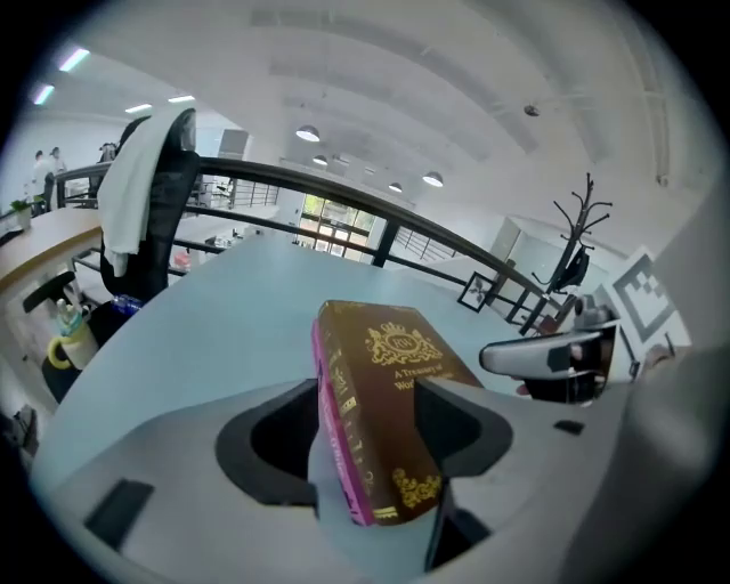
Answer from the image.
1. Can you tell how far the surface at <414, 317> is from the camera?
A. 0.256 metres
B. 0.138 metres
A.
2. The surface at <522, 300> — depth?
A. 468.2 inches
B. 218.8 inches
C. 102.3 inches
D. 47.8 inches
D.
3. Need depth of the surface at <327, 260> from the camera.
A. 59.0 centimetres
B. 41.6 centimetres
A.
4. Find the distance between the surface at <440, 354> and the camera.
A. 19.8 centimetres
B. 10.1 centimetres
A.
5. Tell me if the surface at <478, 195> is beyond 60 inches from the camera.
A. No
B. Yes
B.
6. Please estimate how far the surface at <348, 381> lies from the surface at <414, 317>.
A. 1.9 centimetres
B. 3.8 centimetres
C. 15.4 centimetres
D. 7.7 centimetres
C.
